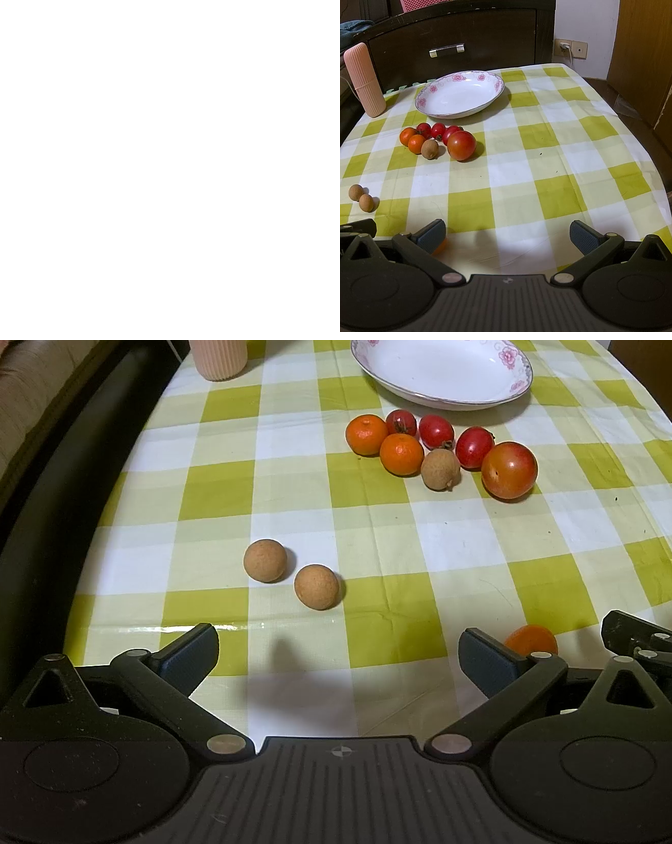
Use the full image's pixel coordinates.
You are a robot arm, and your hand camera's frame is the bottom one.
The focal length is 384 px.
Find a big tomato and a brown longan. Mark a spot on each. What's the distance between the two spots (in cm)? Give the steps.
Big tomato: pixel (509, 469), depth ≈ 24.3 cm
Brown longan: pixel (440, 469), depth ≈ 25.8 cm
Gap in the image plane ≈ 4.7 cm
Depth gap = 25.8 − 24.3 = 1.5 cm
Total distance = √(gap in the image plane² + depth gap²) = √(4.7² + 1.5²) = 4.9 cm
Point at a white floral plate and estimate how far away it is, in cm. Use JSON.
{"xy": [445, 361], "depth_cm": 36.3}
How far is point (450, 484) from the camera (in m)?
0.276
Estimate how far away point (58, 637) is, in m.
0.201
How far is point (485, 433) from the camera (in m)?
0.271
